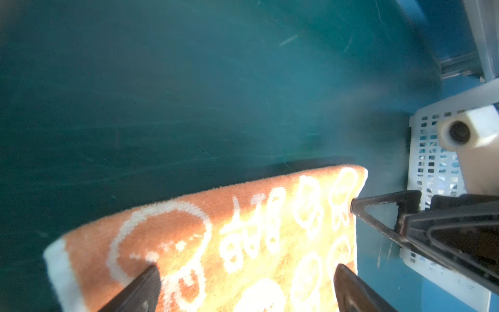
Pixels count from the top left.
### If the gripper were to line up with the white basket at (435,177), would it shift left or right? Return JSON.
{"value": "right"}

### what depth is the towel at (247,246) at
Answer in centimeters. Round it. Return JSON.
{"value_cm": 12}

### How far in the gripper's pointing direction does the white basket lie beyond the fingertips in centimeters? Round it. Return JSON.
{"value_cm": 17}

